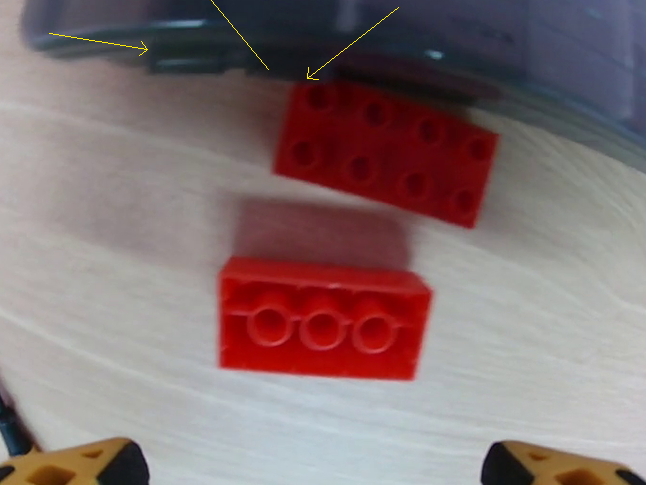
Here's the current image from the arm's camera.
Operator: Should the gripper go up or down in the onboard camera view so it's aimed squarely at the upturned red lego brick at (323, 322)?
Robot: Up.
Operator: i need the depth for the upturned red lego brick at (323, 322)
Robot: 12.4 cm.
